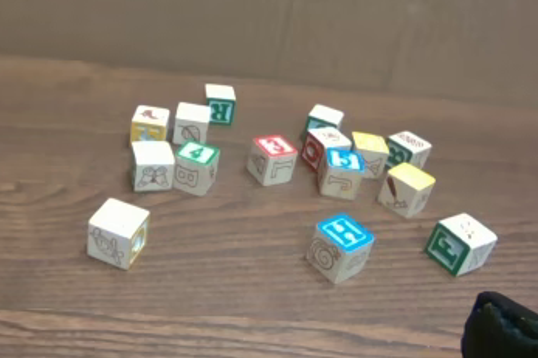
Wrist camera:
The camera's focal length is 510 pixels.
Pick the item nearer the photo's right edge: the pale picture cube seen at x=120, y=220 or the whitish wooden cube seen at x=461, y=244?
The whitish wooden cube.

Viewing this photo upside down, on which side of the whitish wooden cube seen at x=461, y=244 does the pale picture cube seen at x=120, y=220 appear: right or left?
Right.

